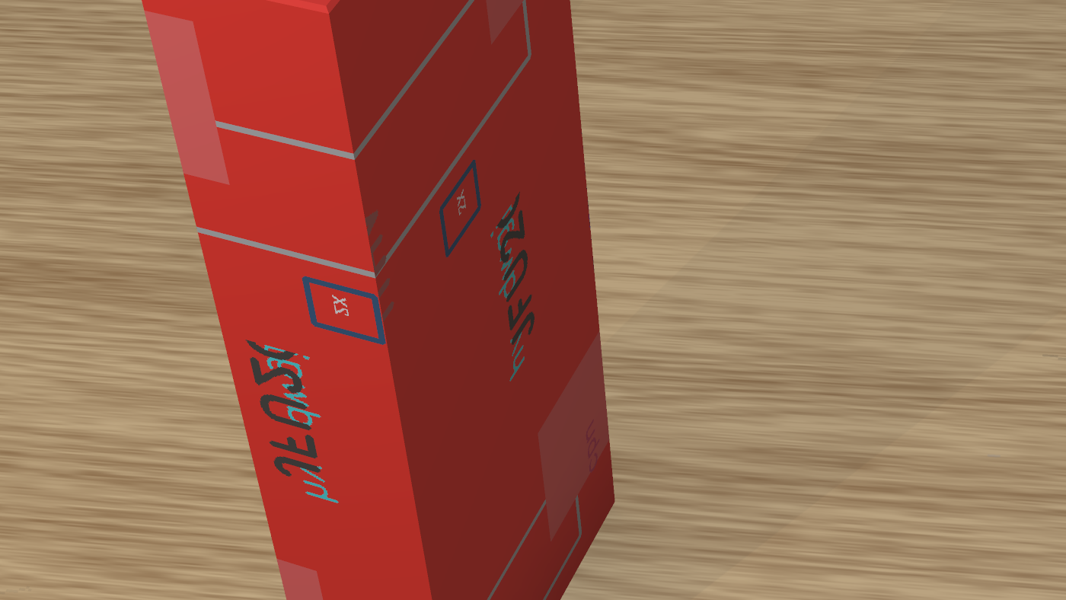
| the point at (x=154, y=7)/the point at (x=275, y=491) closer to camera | the point at (x=154, y=7) |
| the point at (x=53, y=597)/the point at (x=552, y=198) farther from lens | the point at (x=53, y=597) |
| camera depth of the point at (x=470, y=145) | 44.0 cm |
